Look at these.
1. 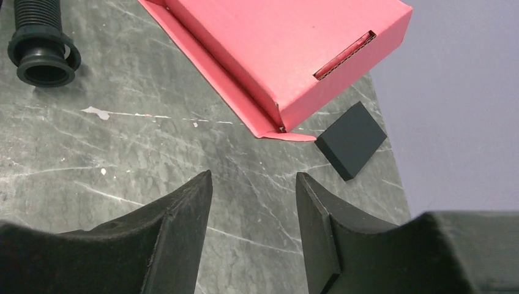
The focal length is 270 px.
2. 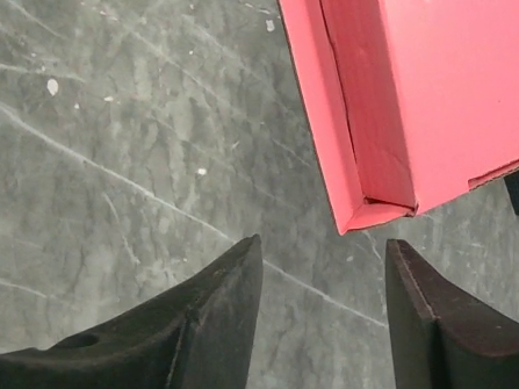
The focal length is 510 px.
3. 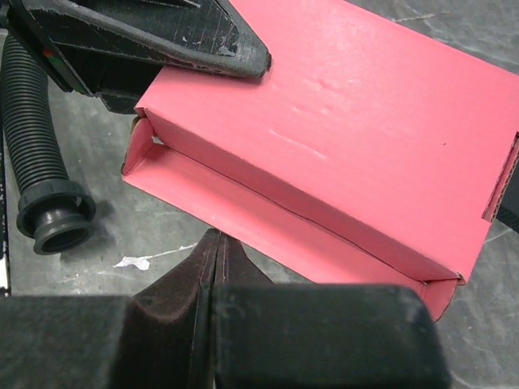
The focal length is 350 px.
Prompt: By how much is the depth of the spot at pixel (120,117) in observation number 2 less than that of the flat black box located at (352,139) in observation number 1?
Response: 21.6 centimeters

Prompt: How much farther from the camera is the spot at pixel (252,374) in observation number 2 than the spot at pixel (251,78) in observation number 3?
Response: 21.9 centimeters

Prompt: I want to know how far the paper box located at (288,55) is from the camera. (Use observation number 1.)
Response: about 12.2 centimeters

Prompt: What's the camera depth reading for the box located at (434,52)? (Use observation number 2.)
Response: about 13.4 centimeters

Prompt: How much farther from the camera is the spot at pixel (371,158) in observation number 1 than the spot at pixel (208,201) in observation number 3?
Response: 43.1 centimeters

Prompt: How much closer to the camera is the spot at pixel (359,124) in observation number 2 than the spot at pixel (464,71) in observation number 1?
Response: 34.4 centimeters

